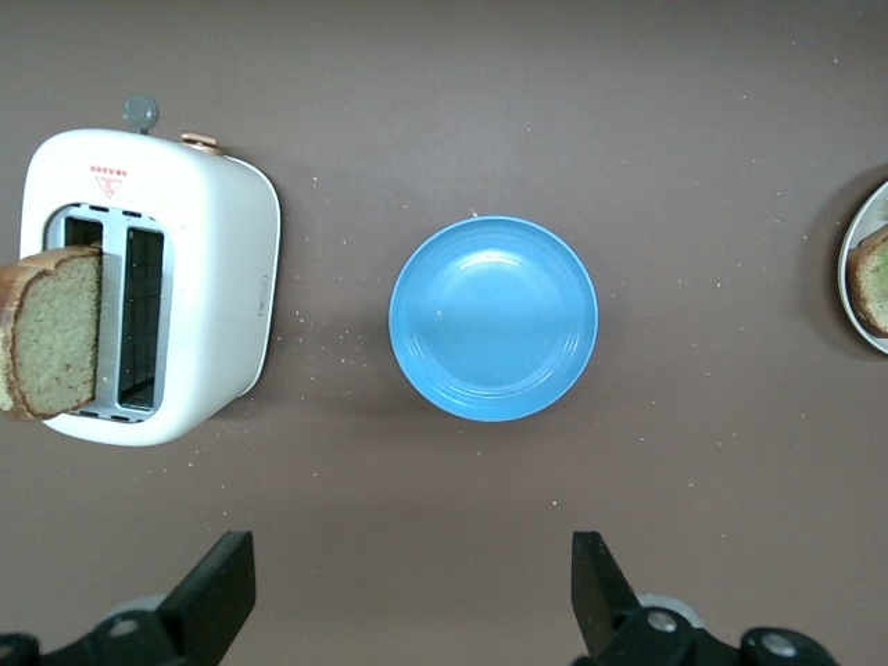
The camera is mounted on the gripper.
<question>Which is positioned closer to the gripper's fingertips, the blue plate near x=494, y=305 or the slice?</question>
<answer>the slice</answer>
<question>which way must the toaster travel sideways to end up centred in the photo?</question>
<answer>right</answer>
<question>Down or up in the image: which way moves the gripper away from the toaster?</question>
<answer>down</answer>
